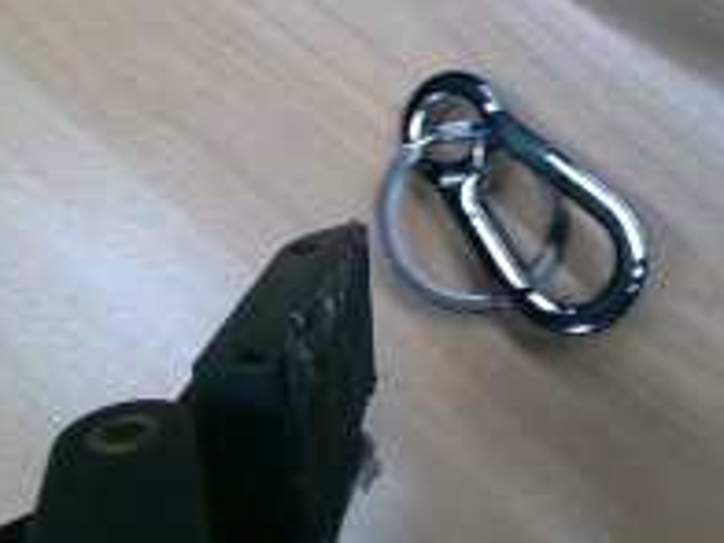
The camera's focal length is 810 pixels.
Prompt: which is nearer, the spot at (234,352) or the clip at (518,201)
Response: The spot at (234,352).

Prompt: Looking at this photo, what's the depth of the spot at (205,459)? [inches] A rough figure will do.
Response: 3 inches.

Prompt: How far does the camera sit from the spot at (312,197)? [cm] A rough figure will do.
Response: 14 centimetres.

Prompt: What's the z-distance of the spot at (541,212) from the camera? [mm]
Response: 127 millimetres.

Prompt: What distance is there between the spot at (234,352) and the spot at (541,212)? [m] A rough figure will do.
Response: 0.07 metres.

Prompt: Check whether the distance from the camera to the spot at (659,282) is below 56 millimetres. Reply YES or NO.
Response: NO.

